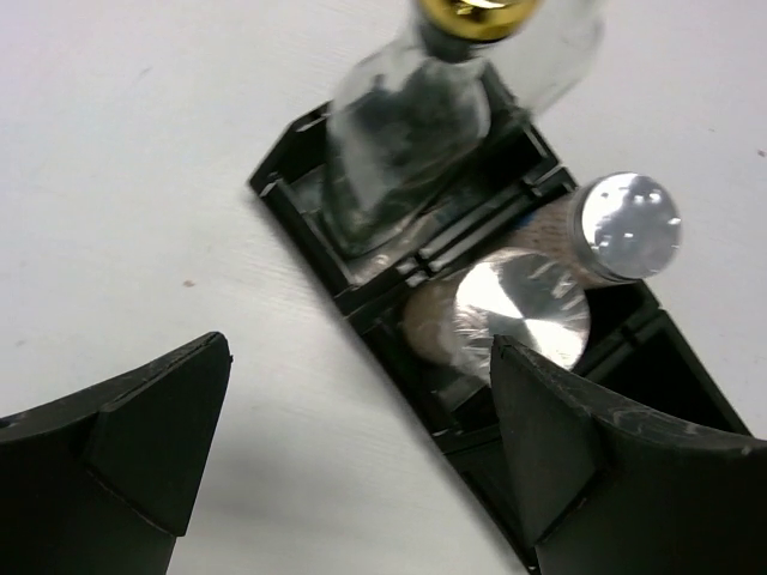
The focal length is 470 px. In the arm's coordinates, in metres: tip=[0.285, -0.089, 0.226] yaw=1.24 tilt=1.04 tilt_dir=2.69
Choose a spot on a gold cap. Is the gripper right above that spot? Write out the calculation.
Gold cap: at (481, 20)
Spot straight below the gripper: (312, 353)
Offset right in the image ≈ 0.023 m
Offset up in the image ≈ 0.080 m
Image right, in the arm's axes = (cos(yaw), sin(yaw)) = (cos(1.24), sin(1.24)) = (0.325, 0.946)
Image up, in the arm's axes = (-sin(yaw), cos(yaw)) = (-0.946, 0.325)
Move = offset right × image right + offset up × image up = 0.023 × (0.325, 0.946) + 0.080 × (-0.946, 0.325) = (-0.068, 0.048) m
Goal = tip + move = (0.285, -0.089) + (-0.068, 0.048) = (0.217, -0.041) m
Length of the move = √((-0.068)² + 0.048²) = 0.083 m
Lined up (within 0.02 m)? 0.083 ≥ 0.02, so no
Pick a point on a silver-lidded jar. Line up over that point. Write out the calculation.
Silver-lidded jar: at (614, 230)
Spot straight below the gripper: (312, 353)
Offset right in the image ≈ 0.141 m
Offset up in the image ≈ 0.060 m
Image right, in the arm's axes = (cos(yaw), sin(yaw)) = (cos(1.24), sin(1.24)) = (0.325, 0.946)
Image up, in the arm's axes = (-sin(yaw), cos(yaw)) = (-0.946, 0.325)
Move = offset right × image right + offset up × image up = 0.141 × (0.325, 0.946) + 0.060 × (-0.946, 0.325) = (-0.011, 0.153) m
Goal = tip + move = (0.285, -0.089) + (-0.011, 0.153) = (0.274, 0.064) m
Length of the move = √((-0.011)² + 0.153²) = 0.153 m
Lined up before the move (within 0.02 m)? 0.153 ≥ 0.02, so no
